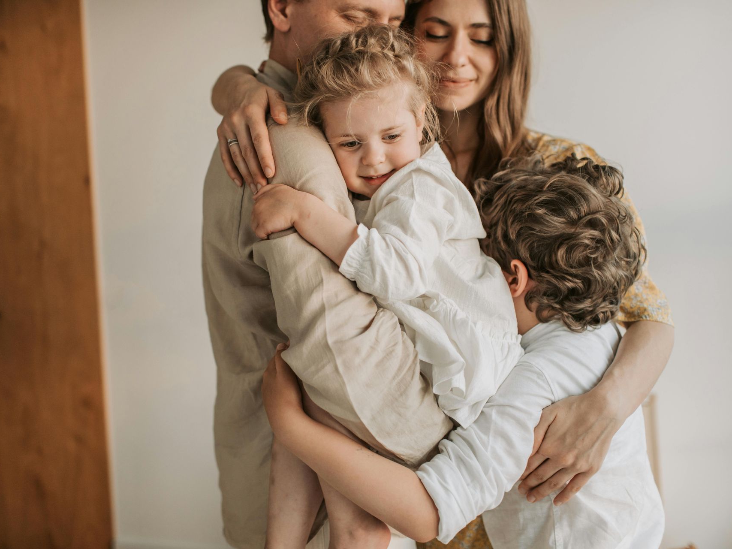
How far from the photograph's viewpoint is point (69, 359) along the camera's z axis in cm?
278

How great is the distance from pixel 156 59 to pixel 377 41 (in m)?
1.73

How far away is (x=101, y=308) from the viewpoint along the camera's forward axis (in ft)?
8.98

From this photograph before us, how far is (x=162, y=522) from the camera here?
9.54 ft

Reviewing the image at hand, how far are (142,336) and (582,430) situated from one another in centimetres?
218

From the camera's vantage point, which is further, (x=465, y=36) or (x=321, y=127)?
(x=465, y=36)

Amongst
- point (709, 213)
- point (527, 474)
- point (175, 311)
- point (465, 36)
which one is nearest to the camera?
point (527, 474)

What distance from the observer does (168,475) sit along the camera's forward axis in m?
2.86

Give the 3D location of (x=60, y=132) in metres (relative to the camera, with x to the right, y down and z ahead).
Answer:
(-1.35, -0.63, 2.60)

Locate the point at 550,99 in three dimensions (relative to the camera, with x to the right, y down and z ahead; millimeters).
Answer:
(691, -654, 2230)

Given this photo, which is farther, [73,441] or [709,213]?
[73,441]

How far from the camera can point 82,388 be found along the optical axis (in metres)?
2.81

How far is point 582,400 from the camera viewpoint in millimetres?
1120

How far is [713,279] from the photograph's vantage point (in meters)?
2.24

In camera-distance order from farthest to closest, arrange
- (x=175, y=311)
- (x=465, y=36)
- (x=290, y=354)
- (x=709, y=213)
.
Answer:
(x=175, y=311)
(x=709, y=213)
(x=465, y=36)
(x=290, y=354)

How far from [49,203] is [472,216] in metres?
2.23

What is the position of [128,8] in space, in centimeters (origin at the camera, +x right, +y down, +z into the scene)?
(-101, -113, 251)

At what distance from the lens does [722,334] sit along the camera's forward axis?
7.43 feet

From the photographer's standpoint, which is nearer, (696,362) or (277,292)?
(277,292)

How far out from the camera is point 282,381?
106 centimetres

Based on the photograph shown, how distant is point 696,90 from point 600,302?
4.60ft

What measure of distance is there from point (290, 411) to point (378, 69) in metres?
0.64

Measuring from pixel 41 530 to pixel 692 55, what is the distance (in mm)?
3561
